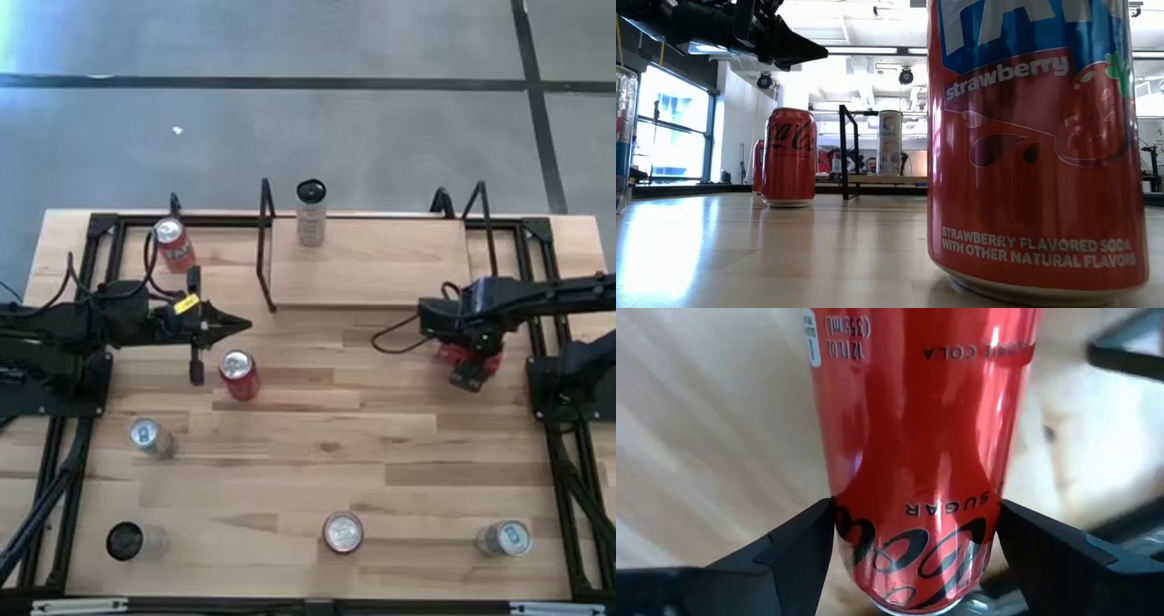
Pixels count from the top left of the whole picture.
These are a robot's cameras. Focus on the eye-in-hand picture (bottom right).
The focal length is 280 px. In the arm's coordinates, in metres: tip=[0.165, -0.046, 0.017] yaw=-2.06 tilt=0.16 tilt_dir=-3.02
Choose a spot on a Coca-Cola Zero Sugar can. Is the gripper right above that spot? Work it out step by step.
Coca-Cola Zero Sugar can: pixel (915, 436)
Where the gripper would land: (921, 510)
Gap right in the image ~ -0.008 m
Gap up in the image ~ 0.042 m
Image right, in the arm's axes = (cos(yaw), sin(yaw)) = (cos(-2.06), sin(-2.06)) = (-0.470, -0.883)
Image up, in the arm's axes = (-sin(yaw), cos(yaw)) = (0.883, -0.470)
Move = gap right * image right + gap up * image up = -0.008 * (-0.470, -0.883) + 0.042 * (0.883, -0.470) = (0.041, -0.013) m
Target = tip + move = (0.165, -0.046) + (0.041, -0.013) = (0.206, -0.059) m
Distance to move = sqrt(0.041**2 + (-0.013)**2) = 0.043 m
Lined up (within 0.02 m)? 0.043 >= 0.02, so no
